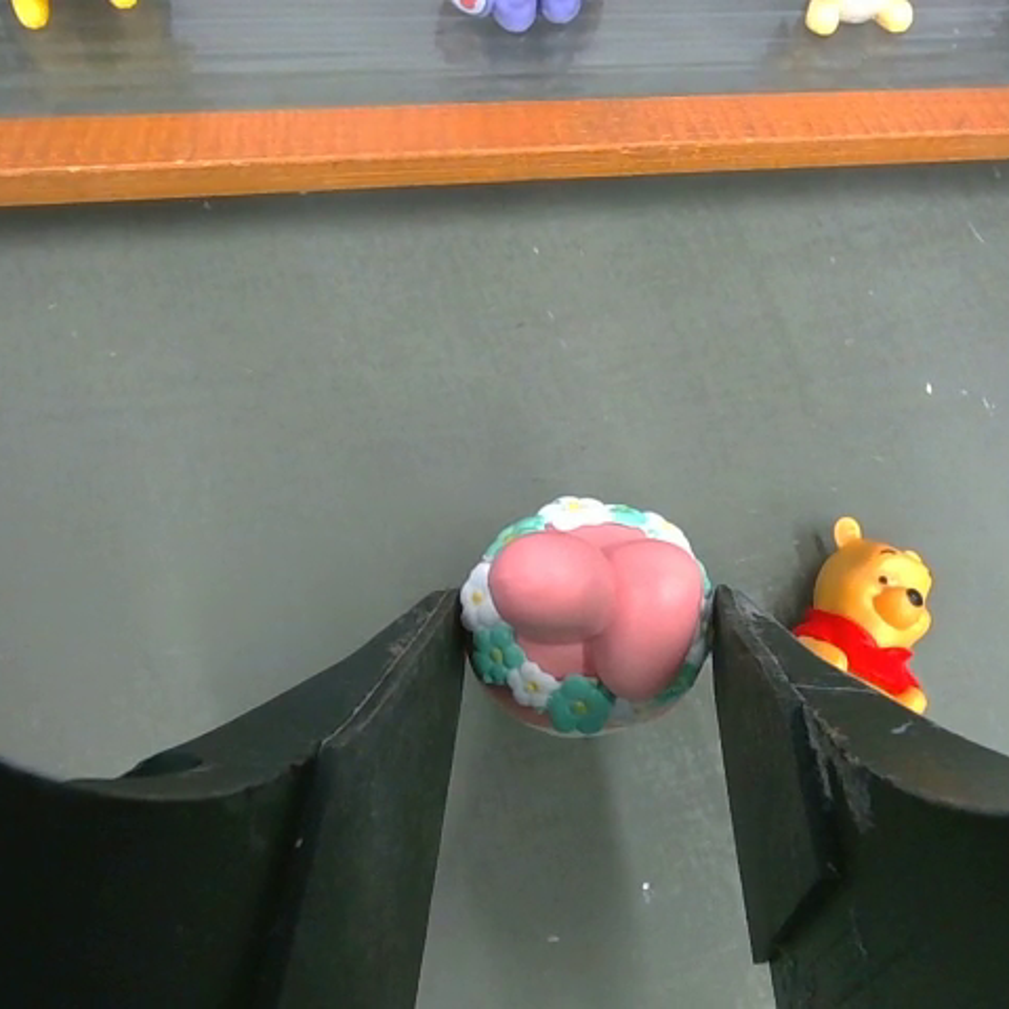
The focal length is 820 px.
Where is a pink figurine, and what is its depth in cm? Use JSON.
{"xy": [595, 595], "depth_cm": 12.0}
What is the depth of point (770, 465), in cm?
20.2
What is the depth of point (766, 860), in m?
0.102
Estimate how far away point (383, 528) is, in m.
0.184
